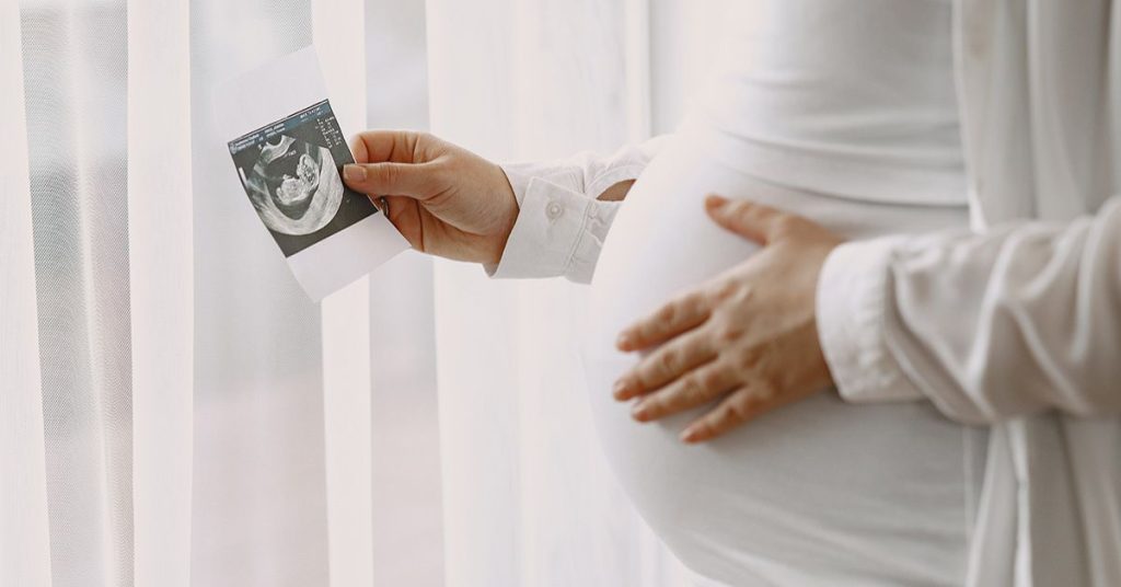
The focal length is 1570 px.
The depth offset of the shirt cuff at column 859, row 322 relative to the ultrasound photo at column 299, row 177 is -9.9 inches.
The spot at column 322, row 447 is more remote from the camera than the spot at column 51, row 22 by 7.8 inches.
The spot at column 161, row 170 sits 44.4 inches from the camera.
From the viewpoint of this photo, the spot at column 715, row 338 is 33.6 inches away.
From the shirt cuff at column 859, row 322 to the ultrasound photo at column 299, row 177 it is 16.6 inches.
